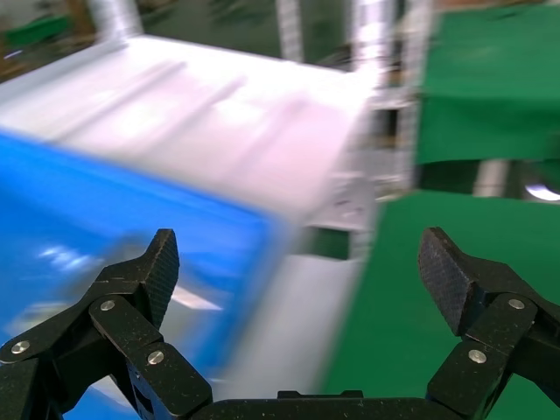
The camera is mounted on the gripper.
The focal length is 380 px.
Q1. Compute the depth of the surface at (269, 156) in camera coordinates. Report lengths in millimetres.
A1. 435 millimetres

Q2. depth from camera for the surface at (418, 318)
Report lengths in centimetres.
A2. 55.0 centimetres

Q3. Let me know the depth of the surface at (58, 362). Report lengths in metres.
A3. 0.091 metres

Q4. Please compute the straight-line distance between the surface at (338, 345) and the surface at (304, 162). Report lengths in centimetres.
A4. 27.0 centimetres

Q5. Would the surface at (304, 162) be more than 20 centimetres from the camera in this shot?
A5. yes

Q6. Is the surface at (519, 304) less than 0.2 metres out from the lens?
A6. yes

